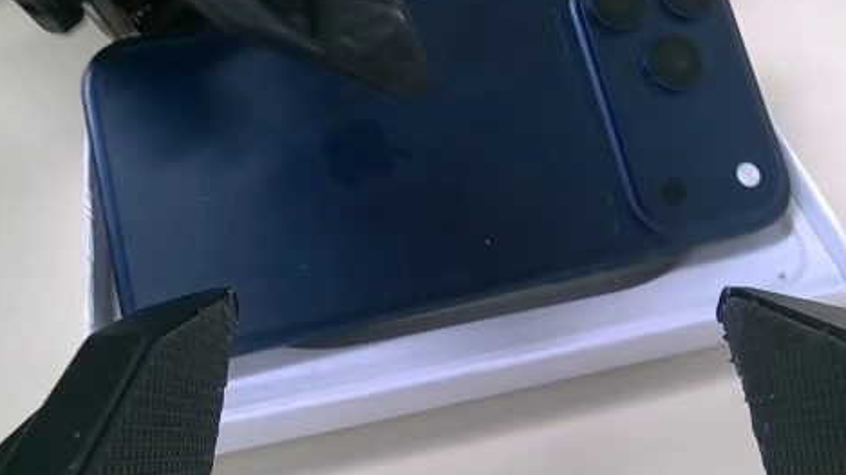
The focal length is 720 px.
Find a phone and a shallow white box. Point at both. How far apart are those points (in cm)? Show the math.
Phone: at (584, 136), depth ≈ 17.3 cm
Shallow white box: at (344, 389), depth ≈ 15.4 cm
Difference in the image plane ≈ 8.1 cm
Depth difference = 17.3 − 15.4 = 1.9 cm
Distance = √(difference in the image plane² + depth difference²) = √(8.1² + 1.9²) = 8.3 cm
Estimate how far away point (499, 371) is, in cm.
15.7
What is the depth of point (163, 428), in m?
0.07
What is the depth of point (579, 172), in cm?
17.0
